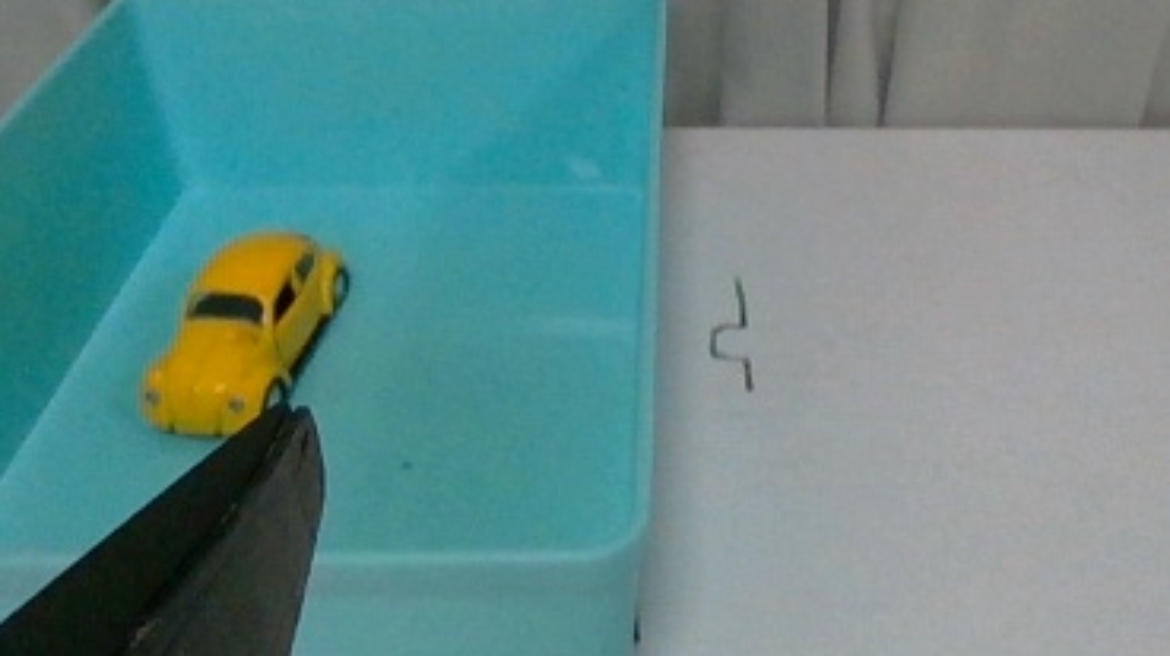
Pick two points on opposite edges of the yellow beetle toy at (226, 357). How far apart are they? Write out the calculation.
Real size ≈ 8.7 cm
Edge pixels: (179, 435), (302, 235)
Size in the image = √((302 − 179)² + (435 − 235)²) = 235 px
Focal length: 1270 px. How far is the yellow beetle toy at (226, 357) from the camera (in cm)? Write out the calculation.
Depth = focal length × real size / size in the image = 1270 × 8.7 / 235 = 47.0 cm
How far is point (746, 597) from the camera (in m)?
0.40
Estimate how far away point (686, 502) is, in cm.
43.4
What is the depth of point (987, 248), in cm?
57.7
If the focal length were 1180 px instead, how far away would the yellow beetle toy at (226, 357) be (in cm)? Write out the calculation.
Depth = focal length × real size / size in the image = 1180 × 8.7 / 235 = 43.7 cm
